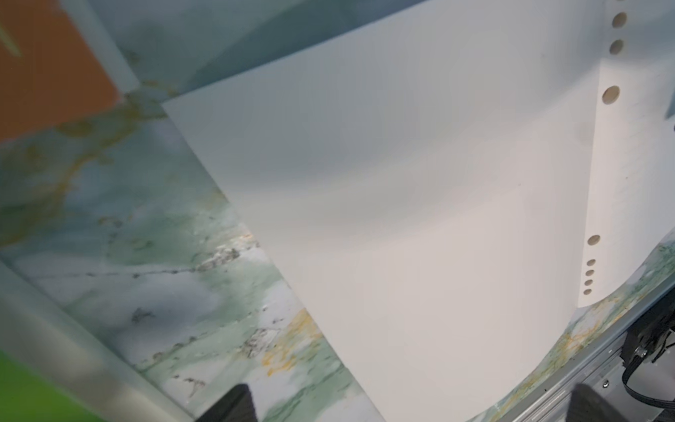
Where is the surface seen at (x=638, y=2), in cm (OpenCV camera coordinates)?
(12.1, -7.9, 11.5)

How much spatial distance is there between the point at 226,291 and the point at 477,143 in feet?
0.320

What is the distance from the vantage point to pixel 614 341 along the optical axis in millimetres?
291

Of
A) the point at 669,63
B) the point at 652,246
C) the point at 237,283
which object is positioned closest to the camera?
the point at 237,283

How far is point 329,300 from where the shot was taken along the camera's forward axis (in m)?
0.128

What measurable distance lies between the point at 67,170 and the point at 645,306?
0.430m

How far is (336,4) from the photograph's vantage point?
0.284ft

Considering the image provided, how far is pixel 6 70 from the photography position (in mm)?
68

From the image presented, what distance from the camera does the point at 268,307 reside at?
12.0 centimetres

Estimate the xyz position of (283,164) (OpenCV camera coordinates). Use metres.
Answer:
(-0.014, -0.012, 0.100)

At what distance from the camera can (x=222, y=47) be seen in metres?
0.084

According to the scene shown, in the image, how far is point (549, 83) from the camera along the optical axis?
0.386 ft

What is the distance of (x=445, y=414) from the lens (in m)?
0.203

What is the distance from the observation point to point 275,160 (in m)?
0.099

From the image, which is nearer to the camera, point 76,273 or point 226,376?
point 76,273

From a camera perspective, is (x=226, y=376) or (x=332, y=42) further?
(x=226, y=376)

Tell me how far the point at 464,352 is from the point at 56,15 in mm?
194

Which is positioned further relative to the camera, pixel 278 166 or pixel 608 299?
pixel 608 299

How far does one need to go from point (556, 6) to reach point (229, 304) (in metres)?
0.143

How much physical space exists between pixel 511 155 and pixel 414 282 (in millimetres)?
64

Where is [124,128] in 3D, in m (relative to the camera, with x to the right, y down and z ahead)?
(-0.046, -0.017, 0.085)

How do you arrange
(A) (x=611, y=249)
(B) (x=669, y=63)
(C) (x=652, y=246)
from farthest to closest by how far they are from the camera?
(C) (x=652, y=246), (A) (x=611, y=249), (B) (x=669, y=63)

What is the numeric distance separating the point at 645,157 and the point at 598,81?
80mm
